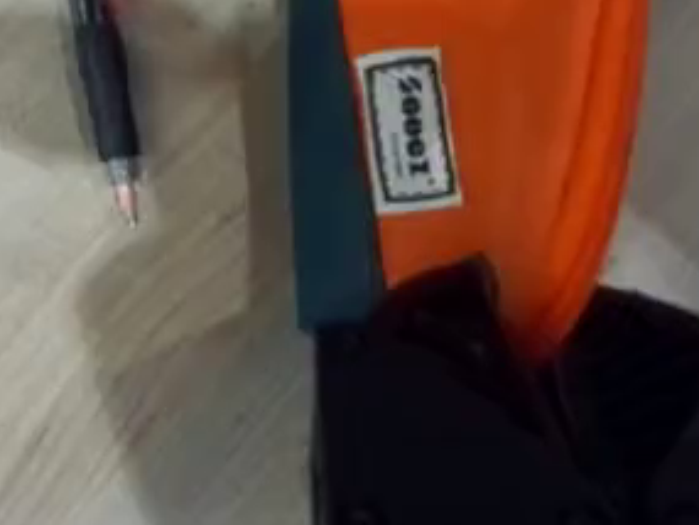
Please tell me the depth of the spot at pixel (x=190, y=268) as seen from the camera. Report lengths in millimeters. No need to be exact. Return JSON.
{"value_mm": 236}
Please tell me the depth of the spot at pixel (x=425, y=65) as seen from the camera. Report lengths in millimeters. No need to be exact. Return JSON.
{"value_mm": 186}
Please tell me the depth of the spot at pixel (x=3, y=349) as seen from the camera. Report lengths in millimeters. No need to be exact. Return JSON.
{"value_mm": 223}
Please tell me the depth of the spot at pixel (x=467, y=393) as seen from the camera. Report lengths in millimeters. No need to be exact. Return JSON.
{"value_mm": 148}
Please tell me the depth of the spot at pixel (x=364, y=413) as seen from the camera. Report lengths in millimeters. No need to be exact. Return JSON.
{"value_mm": 144}
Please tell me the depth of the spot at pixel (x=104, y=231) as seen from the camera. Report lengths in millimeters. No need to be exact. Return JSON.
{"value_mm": 228}
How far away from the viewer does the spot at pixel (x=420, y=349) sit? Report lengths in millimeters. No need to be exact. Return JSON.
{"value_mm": 157}
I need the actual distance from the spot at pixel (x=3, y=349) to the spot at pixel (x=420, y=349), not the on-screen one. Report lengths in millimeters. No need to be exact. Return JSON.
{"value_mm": 120}
